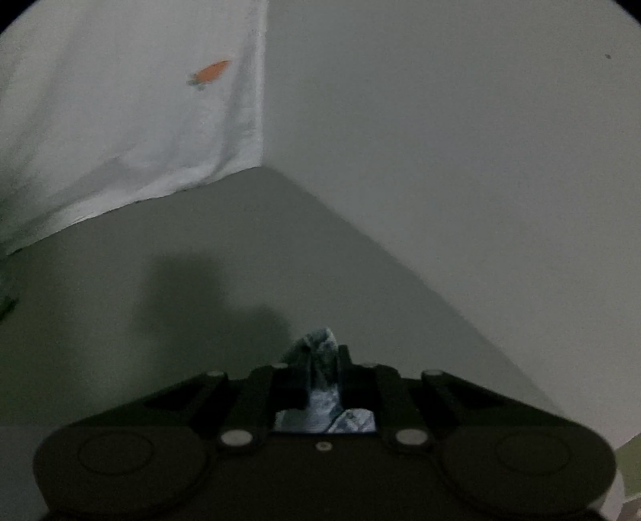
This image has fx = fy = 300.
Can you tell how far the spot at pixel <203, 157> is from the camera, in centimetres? about 42.9 cm
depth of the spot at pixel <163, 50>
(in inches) about 11.4 in
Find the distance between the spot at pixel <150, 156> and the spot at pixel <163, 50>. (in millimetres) about 170 mm
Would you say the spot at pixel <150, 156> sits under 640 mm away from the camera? yep
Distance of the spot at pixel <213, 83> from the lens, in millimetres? about 365 mm
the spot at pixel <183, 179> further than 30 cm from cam yep
